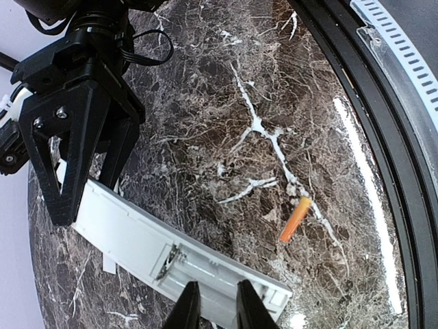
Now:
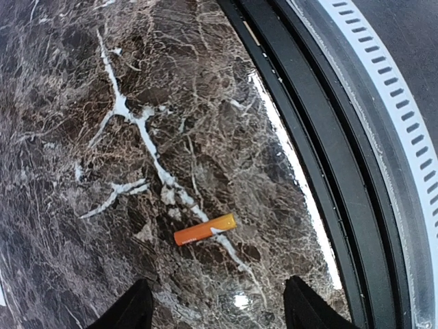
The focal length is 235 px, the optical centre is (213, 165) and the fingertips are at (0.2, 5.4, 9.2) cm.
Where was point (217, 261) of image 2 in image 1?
[319, 238]
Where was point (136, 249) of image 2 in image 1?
[262, 226]
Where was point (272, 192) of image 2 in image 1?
[360, 191]
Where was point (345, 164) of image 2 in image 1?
[409, 176]
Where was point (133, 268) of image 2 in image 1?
[257, 241]
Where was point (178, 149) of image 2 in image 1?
[300, 159]
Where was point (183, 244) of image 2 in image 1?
[298, 224]
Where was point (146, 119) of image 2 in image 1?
[278, 136]
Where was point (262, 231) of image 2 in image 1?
[352, 218]
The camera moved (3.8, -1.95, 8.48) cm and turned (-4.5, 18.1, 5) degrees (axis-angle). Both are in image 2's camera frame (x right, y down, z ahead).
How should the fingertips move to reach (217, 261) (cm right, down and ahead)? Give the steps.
In image 1: (319, 238)
Lens distortion: noticeable, but triangulation still works here
With the camera's turn undone = (319, 238) rotated by (4.5, -18.1, -5) degrees = (242, 207)
Parallax in y = 207 - 261 = -54 px
Pixels from centre = 207 - 165 = 42 px
Depth = (focal length * move down - pixels from centre * move ahead) / parallax = (235 * (-1.95) - 42 * 8.48) / (-54) = (-458.25 - 356.16) / (-54) = -814.41 / (-54) = 15.1 cm
Right of the camera: about 0.3 cm
Down from the camera: about 6.6 cm
From the fingertips = (right, down, depth) - fingertips = (0.3, 6.6, 15.1) - (0.2, 5.4, 9.2) = (0.1, 1.2, 5.9) cm
Between the fingers? no
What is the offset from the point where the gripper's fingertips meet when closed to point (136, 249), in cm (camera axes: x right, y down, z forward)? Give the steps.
In image 1: (262, 226)
Lens distortion: too large to triangulate
Depth: about 16.6 cm
Right of the camera: about -5.9 cm
Down from the camera: about 6.4 cm
From the fingertips = (right, down, depth) - fingertips = (-5.9, 6.4, 16.6) - (0.2, 5.4, 9.2) = (-6.1, 1.0, 7.4) cm
Between the fingers? no
